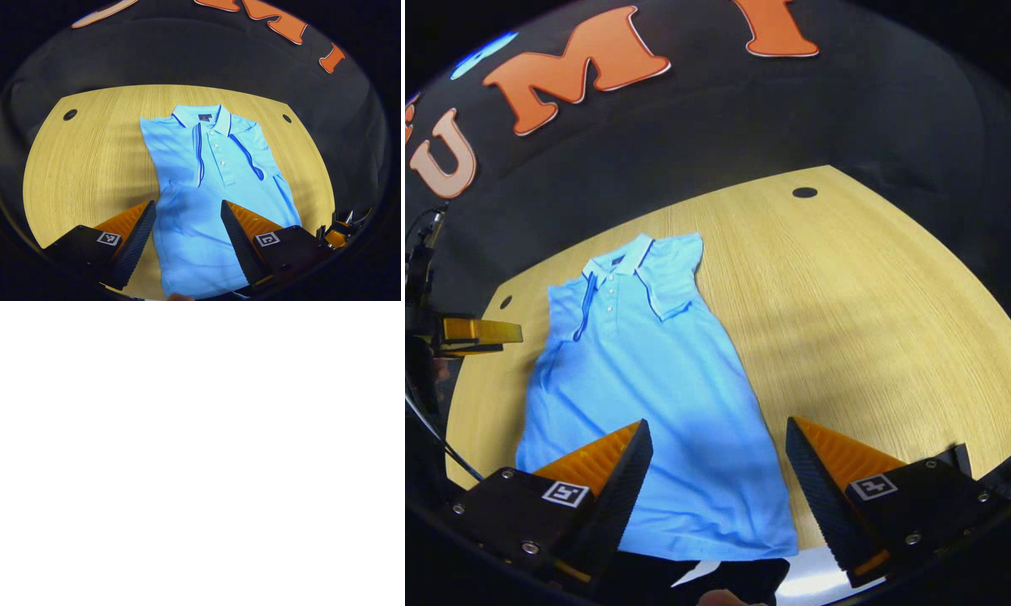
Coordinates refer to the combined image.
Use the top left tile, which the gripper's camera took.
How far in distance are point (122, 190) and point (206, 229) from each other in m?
0.18

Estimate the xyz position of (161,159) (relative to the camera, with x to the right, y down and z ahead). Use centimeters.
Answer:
(-7.9, 2.2, 26.3)

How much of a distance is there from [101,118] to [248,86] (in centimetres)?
56.7

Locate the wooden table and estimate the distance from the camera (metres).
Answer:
(89, 159), 0.226 metres

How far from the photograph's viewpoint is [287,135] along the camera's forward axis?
0.45m

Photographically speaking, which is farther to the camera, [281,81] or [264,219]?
[281,81]

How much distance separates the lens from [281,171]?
33.9 centimetres

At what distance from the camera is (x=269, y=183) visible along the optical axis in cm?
30.4

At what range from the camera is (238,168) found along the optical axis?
0.30m

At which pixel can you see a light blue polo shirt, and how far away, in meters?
(210,184), 0.266 meters

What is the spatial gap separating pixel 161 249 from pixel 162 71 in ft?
1.78

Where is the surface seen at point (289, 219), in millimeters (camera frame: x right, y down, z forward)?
(245, 203, 253)

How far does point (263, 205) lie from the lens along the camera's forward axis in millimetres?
266

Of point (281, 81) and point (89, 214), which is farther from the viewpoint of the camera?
point (281, 81)

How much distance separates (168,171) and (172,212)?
0.307ft

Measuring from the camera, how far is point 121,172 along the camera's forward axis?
0.773 feet

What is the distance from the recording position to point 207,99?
1.439ft

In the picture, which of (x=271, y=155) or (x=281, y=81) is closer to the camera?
(x=271, y=155)

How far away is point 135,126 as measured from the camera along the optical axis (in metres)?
0.31
